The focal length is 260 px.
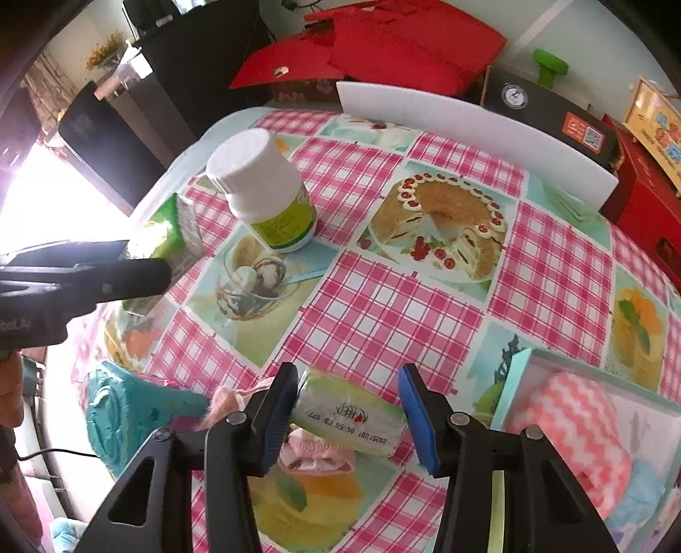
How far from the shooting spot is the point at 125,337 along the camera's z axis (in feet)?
0.733

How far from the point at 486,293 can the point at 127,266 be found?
22.4cm

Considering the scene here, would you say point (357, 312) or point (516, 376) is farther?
point (357, 312)

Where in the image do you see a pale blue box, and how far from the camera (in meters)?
[510, 383], 0.134 meters

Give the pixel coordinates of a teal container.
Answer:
[124, 408]

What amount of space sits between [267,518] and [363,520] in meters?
0.075

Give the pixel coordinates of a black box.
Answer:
(553, 115)

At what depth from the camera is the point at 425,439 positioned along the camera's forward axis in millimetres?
71

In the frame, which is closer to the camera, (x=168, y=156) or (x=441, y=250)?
(x=441, y=250)

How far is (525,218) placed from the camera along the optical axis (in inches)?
7.40

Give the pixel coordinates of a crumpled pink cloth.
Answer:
(315,455)

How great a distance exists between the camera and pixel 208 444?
6.0 centimetres

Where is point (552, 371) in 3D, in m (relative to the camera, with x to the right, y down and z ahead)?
(0.142, 0.049, 0.133)

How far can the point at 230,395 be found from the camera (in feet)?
0.499

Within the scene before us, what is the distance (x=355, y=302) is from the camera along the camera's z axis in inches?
7.68

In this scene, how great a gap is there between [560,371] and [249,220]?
0.801 ft

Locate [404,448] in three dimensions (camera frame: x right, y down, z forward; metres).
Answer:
(0.039, 0.098, 0.149)

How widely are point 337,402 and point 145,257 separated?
0.403 ft

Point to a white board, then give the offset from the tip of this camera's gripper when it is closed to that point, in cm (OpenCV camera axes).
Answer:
(468,123), offset (14.9, -25.1, 11.0)

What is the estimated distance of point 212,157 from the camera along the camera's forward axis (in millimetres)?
144

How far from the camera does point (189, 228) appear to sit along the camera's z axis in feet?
0.389

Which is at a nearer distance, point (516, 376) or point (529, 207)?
point (516, 376)

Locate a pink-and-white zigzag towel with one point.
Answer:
(574,429)
